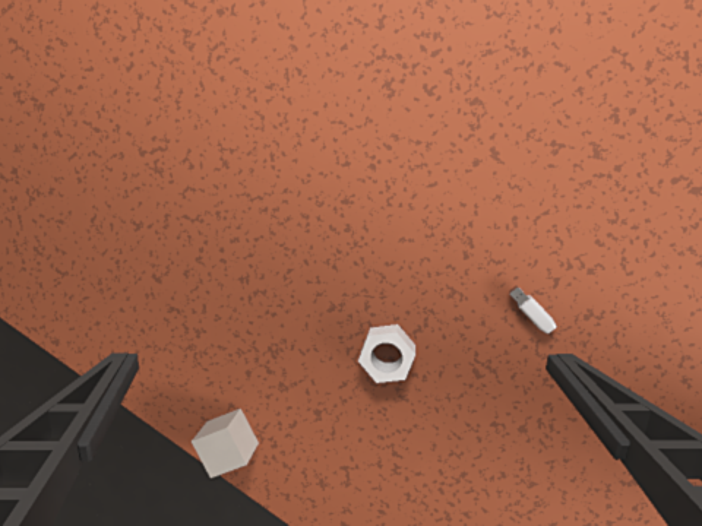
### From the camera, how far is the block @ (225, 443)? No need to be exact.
18in

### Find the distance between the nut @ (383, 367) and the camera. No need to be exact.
17in

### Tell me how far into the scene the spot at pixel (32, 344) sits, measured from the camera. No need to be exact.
56in

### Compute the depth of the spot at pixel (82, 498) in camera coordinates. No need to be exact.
59in

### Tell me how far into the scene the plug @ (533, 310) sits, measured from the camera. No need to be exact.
16in

